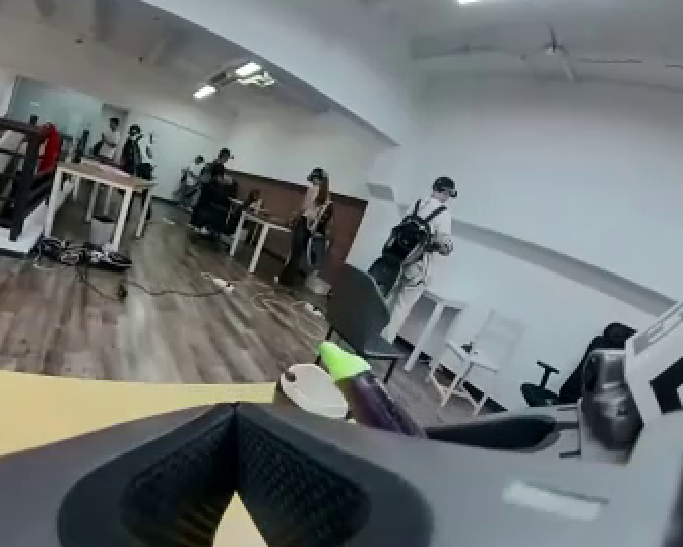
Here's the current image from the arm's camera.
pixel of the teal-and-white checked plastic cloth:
can't see any teal-and-white checked plastic cloth
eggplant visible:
yes
